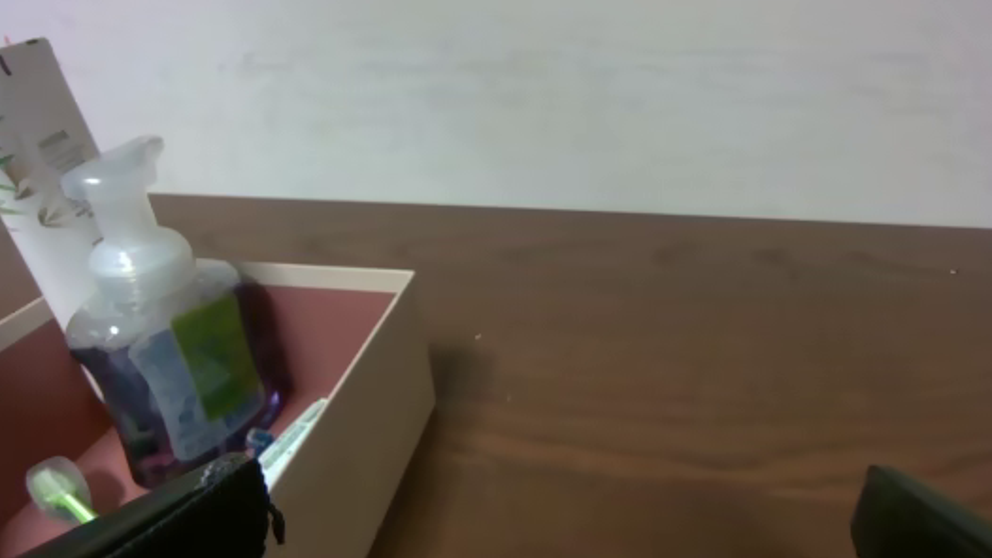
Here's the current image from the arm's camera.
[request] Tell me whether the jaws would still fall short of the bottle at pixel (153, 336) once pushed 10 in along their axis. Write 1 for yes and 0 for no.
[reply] 0
